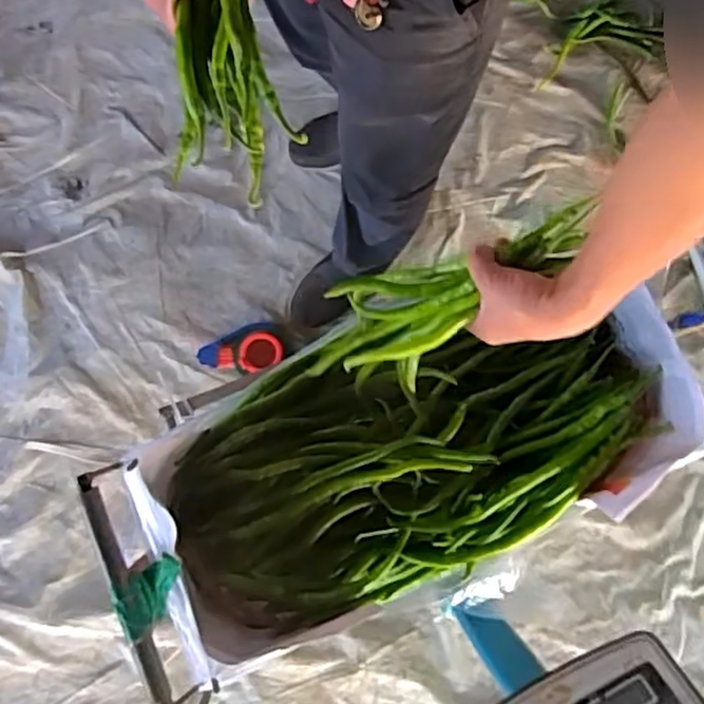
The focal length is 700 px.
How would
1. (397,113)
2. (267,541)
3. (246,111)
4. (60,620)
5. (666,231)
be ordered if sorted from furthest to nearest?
(60,620), (267,541), (397,113), (246,111), (666,231)

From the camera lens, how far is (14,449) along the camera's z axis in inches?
48.82

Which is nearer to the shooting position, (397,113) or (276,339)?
(397,113)

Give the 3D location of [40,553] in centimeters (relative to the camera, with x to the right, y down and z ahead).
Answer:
(-52.4, 33.6, 121.7)

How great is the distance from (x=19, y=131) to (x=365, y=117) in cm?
86.9

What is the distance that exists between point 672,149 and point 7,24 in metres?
1.303

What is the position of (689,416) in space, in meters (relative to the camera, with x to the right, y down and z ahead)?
(0.346, 0.064, 0.730)

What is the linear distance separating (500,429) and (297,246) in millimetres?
630

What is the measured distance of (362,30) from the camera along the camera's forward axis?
0.613 meters

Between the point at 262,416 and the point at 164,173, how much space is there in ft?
2.195

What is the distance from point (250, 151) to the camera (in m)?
0.540

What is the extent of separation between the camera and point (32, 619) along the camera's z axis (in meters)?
1.204

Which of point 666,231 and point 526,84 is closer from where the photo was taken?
point 666,231

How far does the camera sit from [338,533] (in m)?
0.807

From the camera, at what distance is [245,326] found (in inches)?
49.39

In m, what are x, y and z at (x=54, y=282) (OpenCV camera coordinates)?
(-0.542, -0.129, 1.271)

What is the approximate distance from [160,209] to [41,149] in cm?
25.4

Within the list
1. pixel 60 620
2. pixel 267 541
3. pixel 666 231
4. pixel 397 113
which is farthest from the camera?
pixel 60 620

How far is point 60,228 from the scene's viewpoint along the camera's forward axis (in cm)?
127.5

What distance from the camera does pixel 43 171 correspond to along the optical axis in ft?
4.203

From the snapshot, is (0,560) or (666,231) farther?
(0,560)

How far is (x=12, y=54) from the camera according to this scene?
50.87 inches

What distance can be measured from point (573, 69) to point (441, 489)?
0.894 m
